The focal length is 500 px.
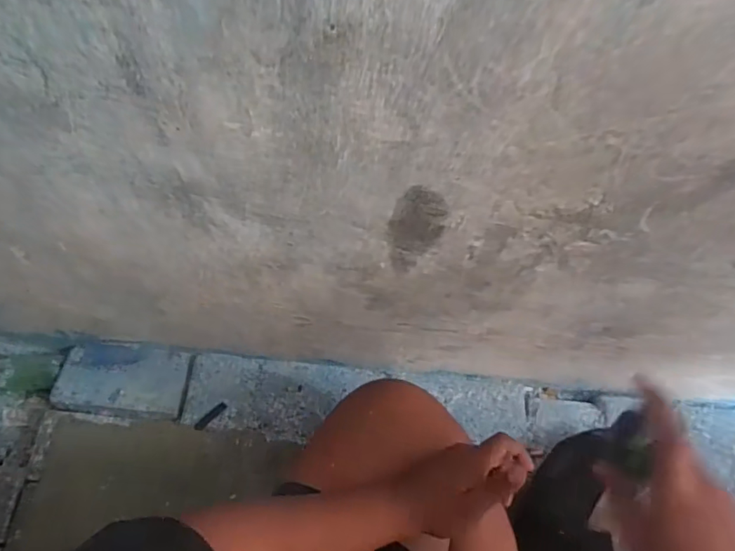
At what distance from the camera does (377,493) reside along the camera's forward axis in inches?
21.04

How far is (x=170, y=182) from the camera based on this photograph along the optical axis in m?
0.45

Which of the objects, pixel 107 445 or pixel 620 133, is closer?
pixel 620 133

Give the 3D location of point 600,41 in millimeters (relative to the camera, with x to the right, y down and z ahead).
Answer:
(131, -133, 314)

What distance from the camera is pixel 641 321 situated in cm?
60.9

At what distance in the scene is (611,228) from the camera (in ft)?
1.51

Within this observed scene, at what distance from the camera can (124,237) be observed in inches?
20.97

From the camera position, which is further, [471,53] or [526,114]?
[526,114]

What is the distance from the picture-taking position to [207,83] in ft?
1.15

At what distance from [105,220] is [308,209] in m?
0.22

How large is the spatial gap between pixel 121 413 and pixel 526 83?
28.53 inches

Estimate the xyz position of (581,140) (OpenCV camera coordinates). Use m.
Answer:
(0.146, -0.093, 0.376)

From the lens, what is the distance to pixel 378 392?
0.64 m

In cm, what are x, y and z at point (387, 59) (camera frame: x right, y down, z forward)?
(1.0, -13.5, 32.9)

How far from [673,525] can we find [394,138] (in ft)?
1.12

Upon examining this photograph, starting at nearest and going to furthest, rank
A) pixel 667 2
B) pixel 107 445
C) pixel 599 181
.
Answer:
pixel 667 2 < pixel 599 181 < pixel 107 445

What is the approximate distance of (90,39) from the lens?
0.32 meters

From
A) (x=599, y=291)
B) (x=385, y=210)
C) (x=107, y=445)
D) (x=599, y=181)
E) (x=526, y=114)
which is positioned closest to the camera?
(x=526, y=114)

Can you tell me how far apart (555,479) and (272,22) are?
69.0 centimetres

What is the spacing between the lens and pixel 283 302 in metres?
0.63

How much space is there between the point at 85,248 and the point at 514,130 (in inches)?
18.50

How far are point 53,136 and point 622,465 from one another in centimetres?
53.8

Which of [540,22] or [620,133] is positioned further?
[620,133]
